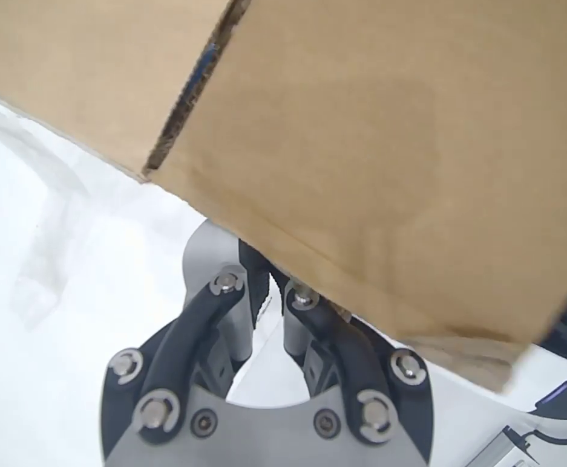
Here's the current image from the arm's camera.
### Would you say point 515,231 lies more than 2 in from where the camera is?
yes

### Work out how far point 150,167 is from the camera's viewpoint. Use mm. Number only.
97

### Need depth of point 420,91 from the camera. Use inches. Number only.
3.4

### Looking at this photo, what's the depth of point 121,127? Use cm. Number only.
9.3

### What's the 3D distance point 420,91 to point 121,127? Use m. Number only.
0.097

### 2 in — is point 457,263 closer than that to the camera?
no

